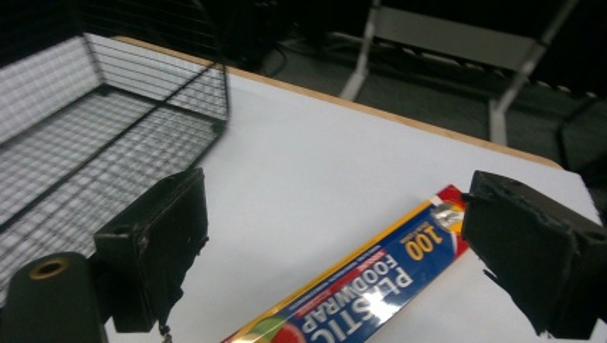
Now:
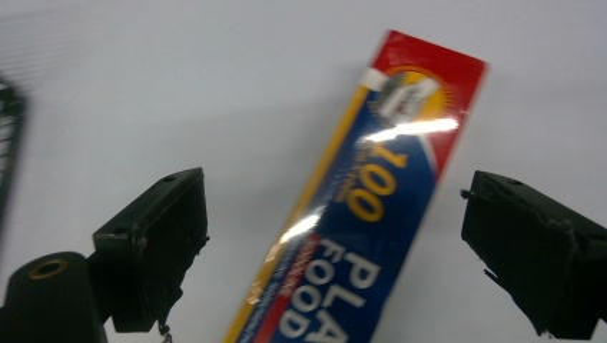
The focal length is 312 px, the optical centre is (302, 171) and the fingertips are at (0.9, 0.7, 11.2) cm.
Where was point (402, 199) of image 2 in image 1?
[434, 257]
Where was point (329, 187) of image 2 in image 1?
[398, 236]
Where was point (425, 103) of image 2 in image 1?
[458, 221]
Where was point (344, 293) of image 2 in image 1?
[390, 284]
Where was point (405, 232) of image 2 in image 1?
[432, 272]
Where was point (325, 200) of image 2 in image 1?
[394, 240]
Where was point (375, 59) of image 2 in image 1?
[439, 193]
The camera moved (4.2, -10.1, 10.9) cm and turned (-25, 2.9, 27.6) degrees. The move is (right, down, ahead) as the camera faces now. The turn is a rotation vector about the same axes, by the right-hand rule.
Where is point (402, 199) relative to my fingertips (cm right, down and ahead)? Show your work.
Match in image 1: (434, 257)
Lens distortion: small
Without the rotation = (434, 257) rotated by (25, -2.9, -27.6) degrees = (410, 56)
Shift in y = 56 - 199 = -143 px
Pixels from centre = 56 - 171 = -115 px
Depth = (focal length × move down - pixels from centre × move ahead) / shift = (312 × (-10.1) - (-115) × 10.9) / (-143) = (-3151.2 - (-1253.5)) / (-143) = -1897.7 / (-143) = 13.3 cm
Right of the camera = (x - centre x) × depth / focal length = (402 - 302) × 13.3 / 312 = 4.3 cm
Down from the camera = (y - centre y) × depth / focal length = (199 - 171) × 13.3 / 312 = 1.2 cm
Offset = (right, down, depth) - fingertips = (4.3, 1.2, 13.3) - (0.9, 0.7, 11.2) = (3.4, 0.5, 2.1) cm
Would closing now pinch that exact spot? no
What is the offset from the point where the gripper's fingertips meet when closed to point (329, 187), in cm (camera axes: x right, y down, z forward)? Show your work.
Match in image 1: (398, 236)
Lens distortion: small
Without the rotation = (398, 236) rotated by (25, -2.9, -27.6) degrees = (371, 53)
Shift in y = 53 - 187 = -134 px
Pixels from centre = 53 - 171 = -118 px
Depth = (focal length × move down - pixels from centre × move ahead) / shift = (312 × (-10.1) - (-118) × 10.9) / (-134) = (-3151.2 - (-1286.2)) / (-134) = -1865 / (-134) = 13.9 cm
Right of the camera = (x - centre x) × depth / focal length = (329 - 302) × 13.9 / 312 = 1.2 cm
Down from the camera = (y - centre y) × depth / focal length = (187 - 171) × 13.9 / 312 = 0.7 cm
Offset = (right, down, depth) - fingertips = (1.2, 0.7, 13.9) - (0.9, 0.7, 11.2) = (0.3, 0.0, 2.7) cm
Would closing now pinch that exact spot? no
